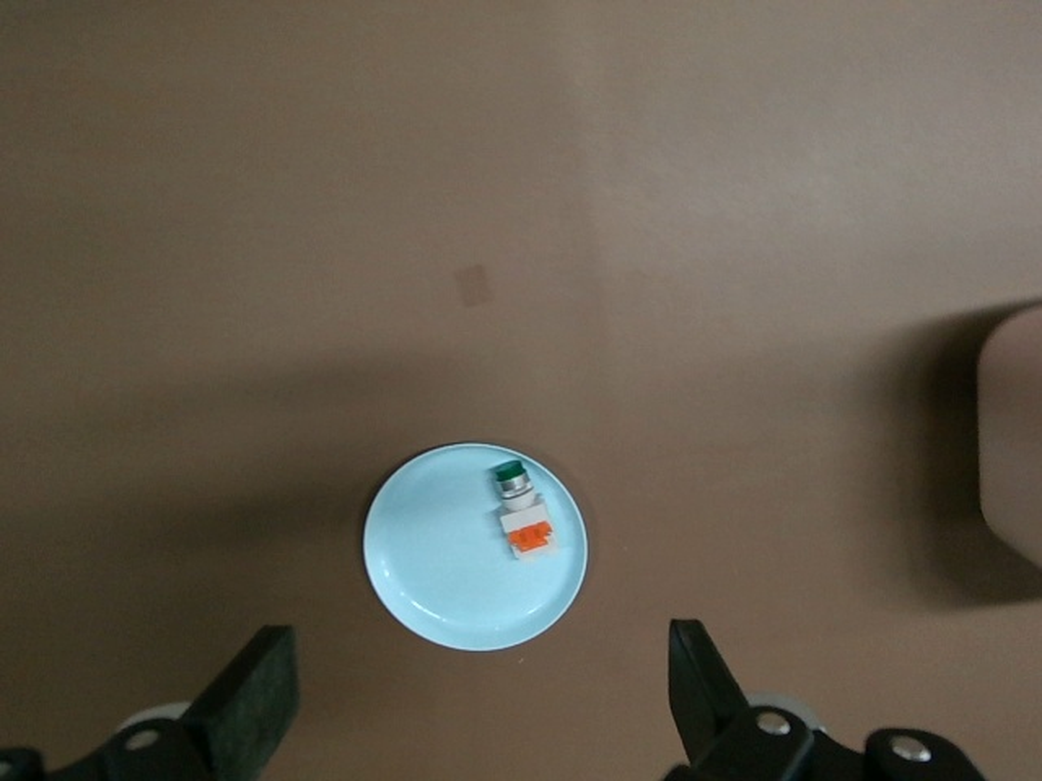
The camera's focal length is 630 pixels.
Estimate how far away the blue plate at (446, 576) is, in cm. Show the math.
Real size ≈ 18.3 cm
Opposite edges: (377, 498), (573, 596)
Apparent size = sqrt((573 - 377)^2 + (596 - 498)^2) = 219 px
Depth = focal length * real size / apparent size = 630 * 18.3 / 219 = 52.6 cm
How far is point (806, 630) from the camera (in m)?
0.55
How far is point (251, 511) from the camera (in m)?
0.53
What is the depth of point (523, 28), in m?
0.46
